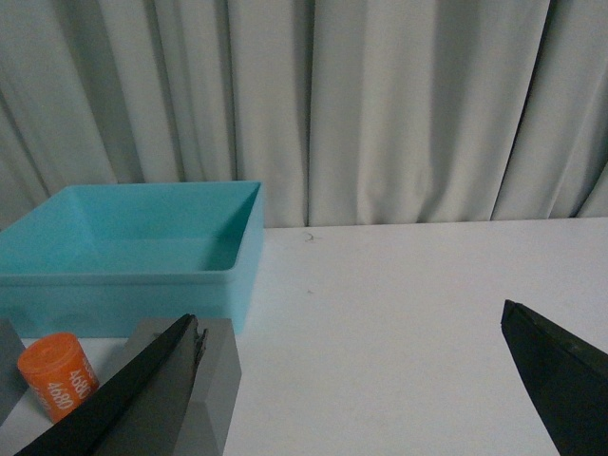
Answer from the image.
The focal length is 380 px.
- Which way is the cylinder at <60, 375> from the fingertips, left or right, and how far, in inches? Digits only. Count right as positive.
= -8.6
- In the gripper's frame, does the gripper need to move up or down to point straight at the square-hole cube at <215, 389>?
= down
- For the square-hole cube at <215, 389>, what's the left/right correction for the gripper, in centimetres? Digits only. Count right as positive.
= -8.1
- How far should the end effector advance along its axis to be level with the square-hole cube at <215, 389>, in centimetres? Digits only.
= 12.5
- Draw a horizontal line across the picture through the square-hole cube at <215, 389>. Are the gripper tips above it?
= yes
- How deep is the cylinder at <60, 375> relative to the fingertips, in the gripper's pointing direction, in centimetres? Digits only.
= 14.0
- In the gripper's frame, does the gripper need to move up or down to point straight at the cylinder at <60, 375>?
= down
